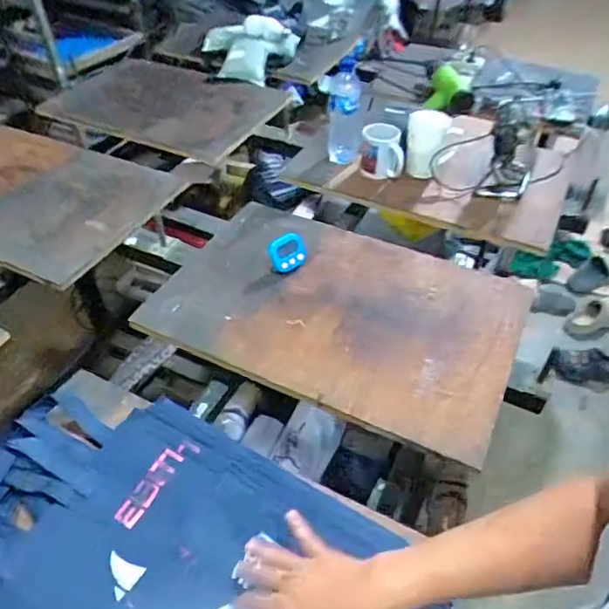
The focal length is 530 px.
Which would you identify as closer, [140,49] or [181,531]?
[181,531]

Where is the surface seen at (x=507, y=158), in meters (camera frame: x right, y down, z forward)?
(0.467, -0.336, 1.224)

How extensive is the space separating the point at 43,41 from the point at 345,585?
8.572 feet

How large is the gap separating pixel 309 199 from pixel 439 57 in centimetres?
62.1

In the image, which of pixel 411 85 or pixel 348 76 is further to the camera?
pixel 411 85

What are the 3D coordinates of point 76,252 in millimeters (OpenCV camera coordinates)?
(-636, -145, 1483)

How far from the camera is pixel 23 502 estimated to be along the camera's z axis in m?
0.657

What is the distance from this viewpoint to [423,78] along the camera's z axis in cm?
165.1

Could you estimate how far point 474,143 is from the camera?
4.126 ft

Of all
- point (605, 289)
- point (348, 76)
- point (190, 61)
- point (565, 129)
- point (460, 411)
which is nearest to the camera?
point (460, 411)

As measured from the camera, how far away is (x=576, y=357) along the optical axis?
6.694 feet

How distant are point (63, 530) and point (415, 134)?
1036 mm

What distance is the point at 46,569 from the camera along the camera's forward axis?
0.628 m

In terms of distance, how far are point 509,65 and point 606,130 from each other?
0.475 meters

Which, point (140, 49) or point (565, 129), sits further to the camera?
point (140, 49)

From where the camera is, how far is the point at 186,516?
0.656 m

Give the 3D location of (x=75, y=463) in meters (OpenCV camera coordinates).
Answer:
(-0.297, 0.206, 0.690)

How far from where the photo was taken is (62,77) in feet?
8.049

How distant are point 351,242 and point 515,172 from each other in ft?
1.593

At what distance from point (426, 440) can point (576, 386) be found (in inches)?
58.52

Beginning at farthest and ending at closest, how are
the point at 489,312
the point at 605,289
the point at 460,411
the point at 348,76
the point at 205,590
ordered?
the point at 605,289, the point at 348,76, the point at 489,312, the point at 460,411, the point at 205,590

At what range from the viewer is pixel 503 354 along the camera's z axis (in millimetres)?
855

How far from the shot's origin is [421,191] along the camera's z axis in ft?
4.017
